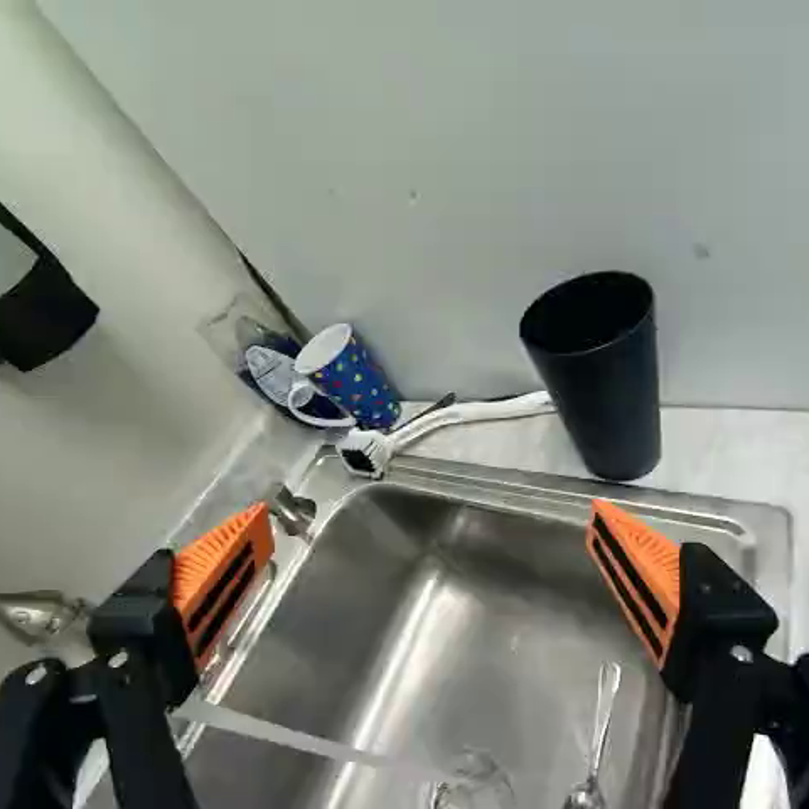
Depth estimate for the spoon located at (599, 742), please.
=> The depth is 41.8 cm.
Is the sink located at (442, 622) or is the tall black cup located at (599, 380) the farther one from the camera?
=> Probably the sink.
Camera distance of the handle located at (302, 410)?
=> It's 54.4 cm away.
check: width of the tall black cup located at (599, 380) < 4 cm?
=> Nope.
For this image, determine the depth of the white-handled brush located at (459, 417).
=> Somewhere near 50.3 cm.
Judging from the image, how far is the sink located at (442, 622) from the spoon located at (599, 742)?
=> The distance is about 22.6 cm.
